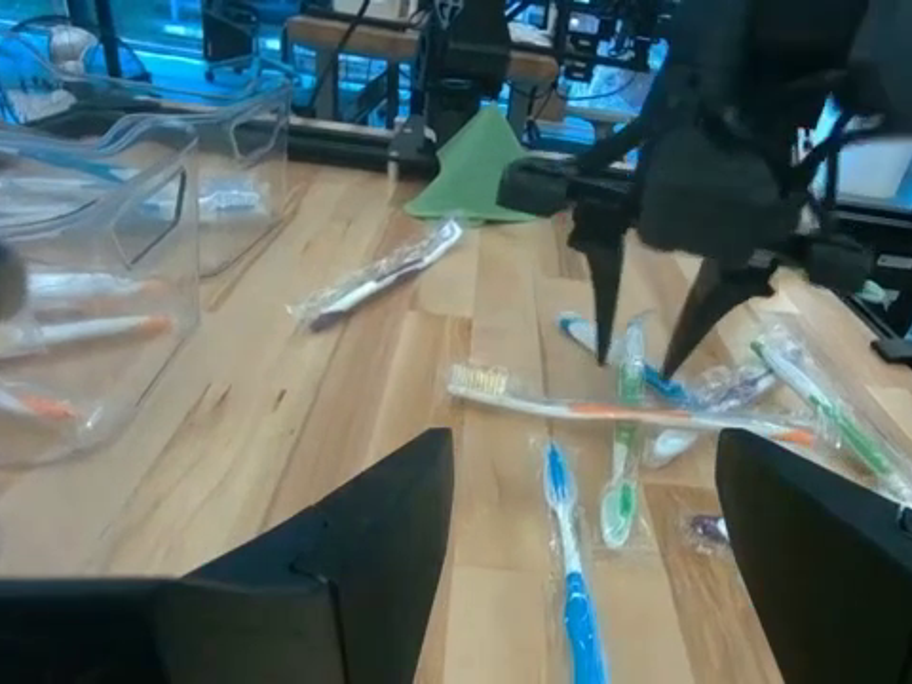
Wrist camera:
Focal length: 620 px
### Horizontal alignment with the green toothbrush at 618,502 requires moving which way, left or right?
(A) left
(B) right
B

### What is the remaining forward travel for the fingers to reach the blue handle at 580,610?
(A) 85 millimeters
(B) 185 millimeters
A

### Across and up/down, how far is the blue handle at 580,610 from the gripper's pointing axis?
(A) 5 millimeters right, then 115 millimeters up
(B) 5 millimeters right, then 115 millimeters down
B

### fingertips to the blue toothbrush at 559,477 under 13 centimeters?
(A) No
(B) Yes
A

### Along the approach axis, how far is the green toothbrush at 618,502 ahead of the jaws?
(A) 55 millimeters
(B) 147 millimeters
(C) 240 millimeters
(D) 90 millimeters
B

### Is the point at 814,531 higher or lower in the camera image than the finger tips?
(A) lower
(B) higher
A

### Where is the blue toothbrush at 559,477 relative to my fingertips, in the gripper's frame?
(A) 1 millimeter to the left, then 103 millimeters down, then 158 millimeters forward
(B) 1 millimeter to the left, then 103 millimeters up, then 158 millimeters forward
A

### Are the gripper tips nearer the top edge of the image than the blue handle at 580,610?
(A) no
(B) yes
B

